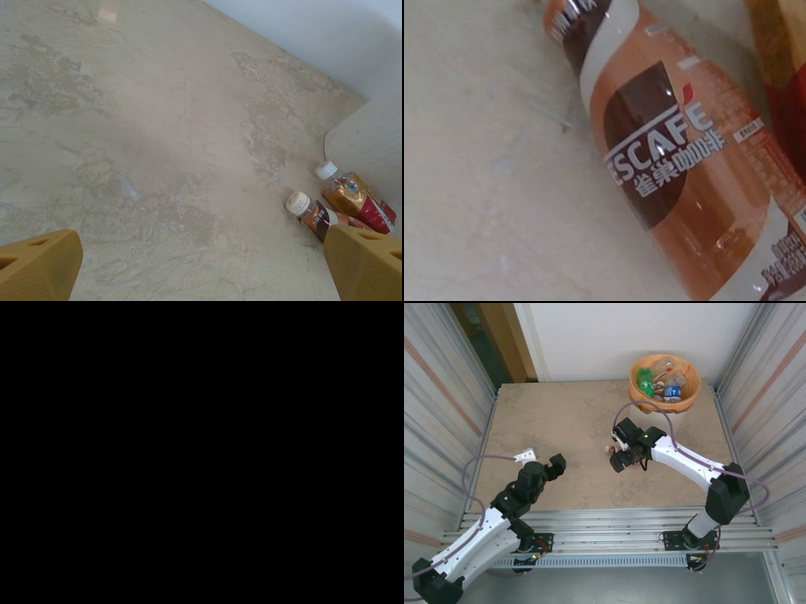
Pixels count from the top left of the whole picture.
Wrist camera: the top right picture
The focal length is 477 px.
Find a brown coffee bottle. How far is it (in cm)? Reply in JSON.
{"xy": [687, 190], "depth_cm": 16.3}
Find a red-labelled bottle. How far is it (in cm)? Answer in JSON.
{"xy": [693, 166], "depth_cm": 16.1}
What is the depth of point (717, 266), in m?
0.17
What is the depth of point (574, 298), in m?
0.22
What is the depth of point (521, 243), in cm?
21.7
